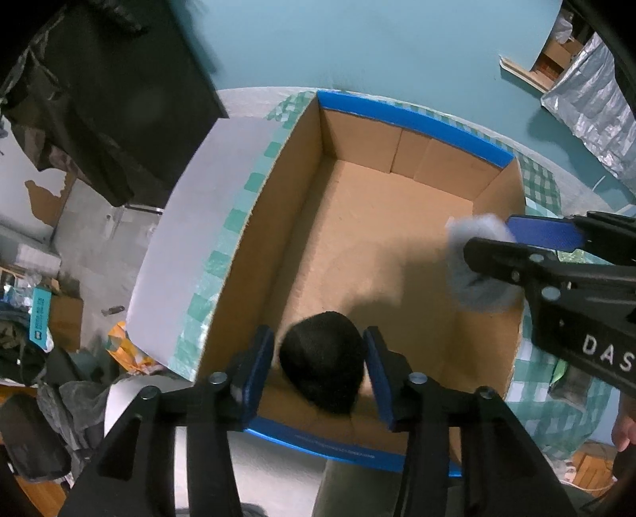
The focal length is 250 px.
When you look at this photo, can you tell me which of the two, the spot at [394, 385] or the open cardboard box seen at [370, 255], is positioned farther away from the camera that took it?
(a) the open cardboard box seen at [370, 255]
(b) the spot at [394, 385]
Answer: a
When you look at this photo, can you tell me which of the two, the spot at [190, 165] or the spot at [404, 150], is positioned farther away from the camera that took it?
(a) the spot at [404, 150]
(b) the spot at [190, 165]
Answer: b
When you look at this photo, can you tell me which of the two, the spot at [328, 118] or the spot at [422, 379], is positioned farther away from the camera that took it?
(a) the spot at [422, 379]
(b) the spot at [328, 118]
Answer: b
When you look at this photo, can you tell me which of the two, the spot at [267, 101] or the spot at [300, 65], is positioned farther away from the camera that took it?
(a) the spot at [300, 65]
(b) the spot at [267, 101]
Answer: b
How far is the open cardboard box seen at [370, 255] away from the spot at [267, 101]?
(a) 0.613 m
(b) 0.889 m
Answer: b
